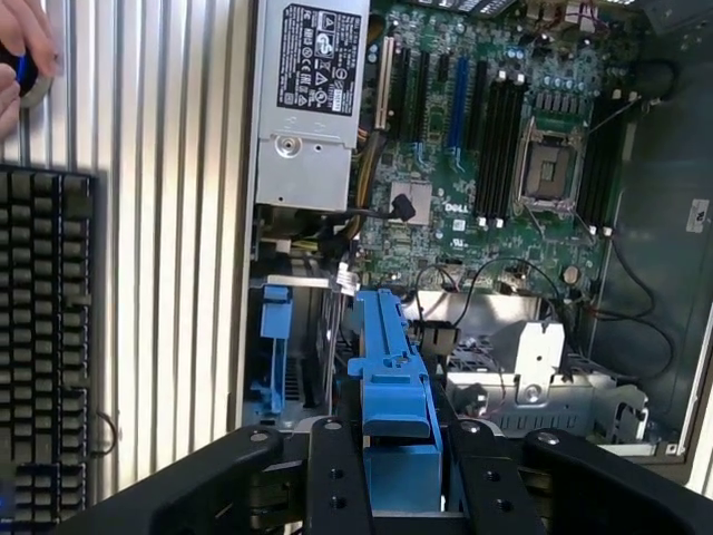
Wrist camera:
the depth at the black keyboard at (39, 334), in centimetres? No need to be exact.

I'd say 42 cm.

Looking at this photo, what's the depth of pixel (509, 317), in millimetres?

Roughly 528 mm.

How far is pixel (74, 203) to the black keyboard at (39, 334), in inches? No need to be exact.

~5 in

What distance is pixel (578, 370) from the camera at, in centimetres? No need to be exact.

Estimated at 46 cm.

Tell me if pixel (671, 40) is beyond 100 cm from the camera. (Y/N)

N

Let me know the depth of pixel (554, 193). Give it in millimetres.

The camera is 493 mm from pixel (554, 193).

